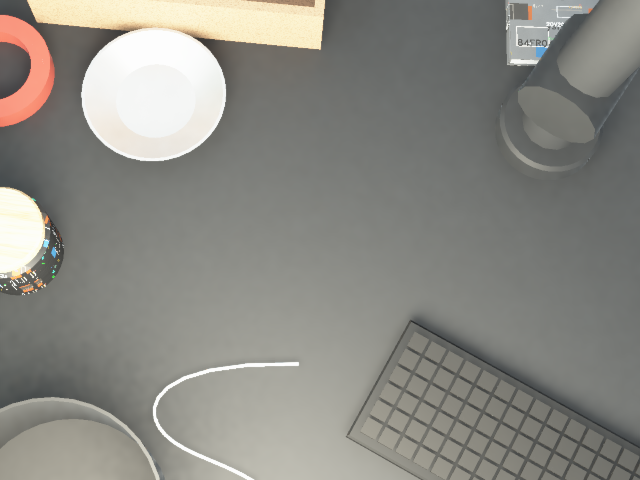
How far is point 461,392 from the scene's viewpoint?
1093 mm

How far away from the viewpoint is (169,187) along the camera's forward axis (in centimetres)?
115.4

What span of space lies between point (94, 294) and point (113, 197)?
0.102 meters

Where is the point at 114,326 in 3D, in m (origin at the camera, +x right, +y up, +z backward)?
(-0.202, -0.085, -1.114)

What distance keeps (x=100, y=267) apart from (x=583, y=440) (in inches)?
19.68

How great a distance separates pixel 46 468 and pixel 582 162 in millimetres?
604

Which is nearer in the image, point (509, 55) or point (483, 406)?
point (483, 406)

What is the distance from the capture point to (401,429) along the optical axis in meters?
1.081

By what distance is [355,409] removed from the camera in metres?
1.102

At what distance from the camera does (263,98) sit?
1.184 meters

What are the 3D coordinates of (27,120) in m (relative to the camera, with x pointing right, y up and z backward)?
(-0.301, 0.123, -1.167)

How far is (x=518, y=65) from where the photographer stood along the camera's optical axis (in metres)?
1.205

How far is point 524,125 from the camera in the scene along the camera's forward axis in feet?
3.757

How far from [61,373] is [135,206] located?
0.182 metres

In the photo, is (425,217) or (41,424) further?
(425,217)

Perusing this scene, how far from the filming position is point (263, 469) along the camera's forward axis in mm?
1083
